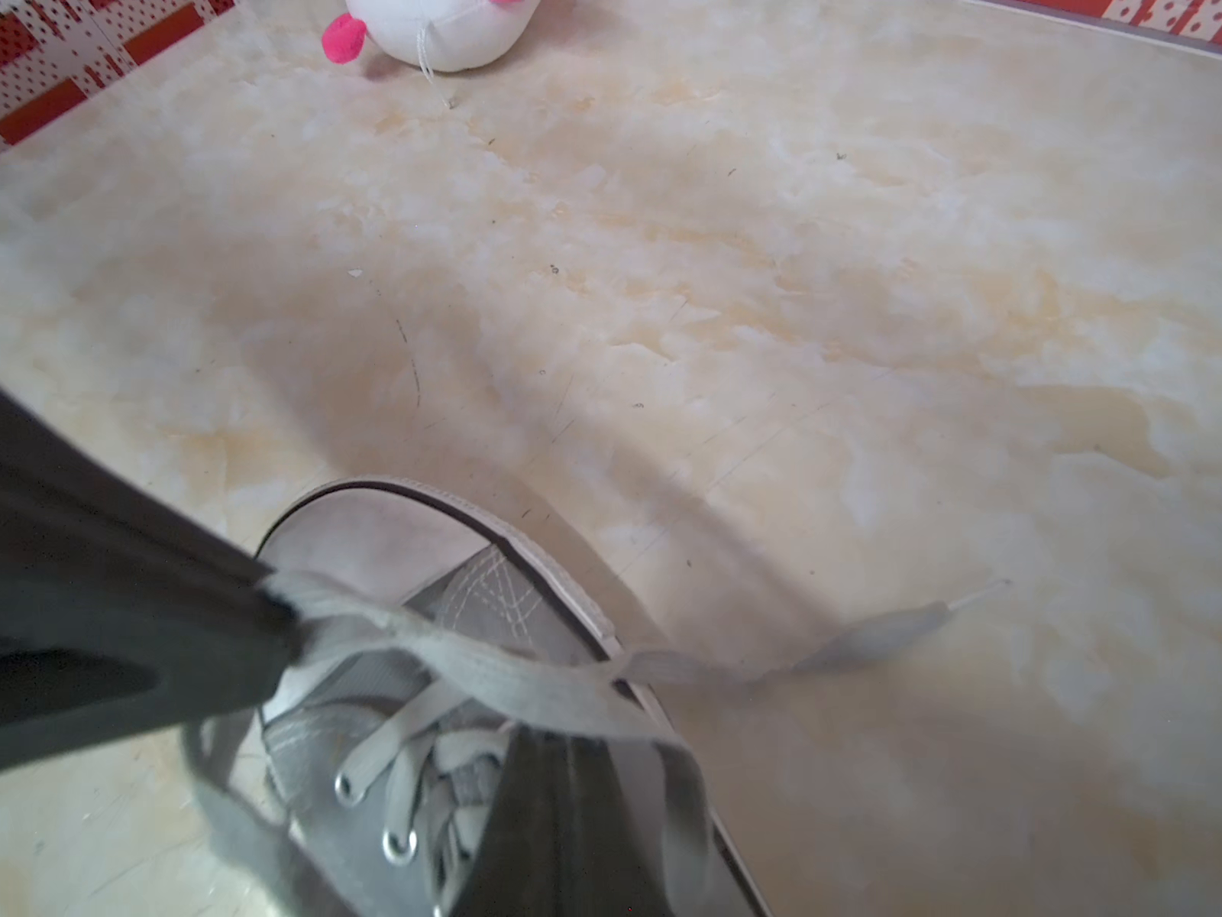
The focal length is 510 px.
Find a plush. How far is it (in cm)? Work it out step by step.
Position in the image: (447, 36)
Edges: (322, 37), (518, 37)
Size in pixels = 518 - 322 = 196 px
Actual size: about 11.4 cm
Depth = focal length * actual size / size in pixels = 510 * 11.4 / 196 = 29.7 cm
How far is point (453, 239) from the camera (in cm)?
25.0
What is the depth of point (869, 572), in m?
0.156
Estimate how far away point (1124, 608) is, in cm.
14.2
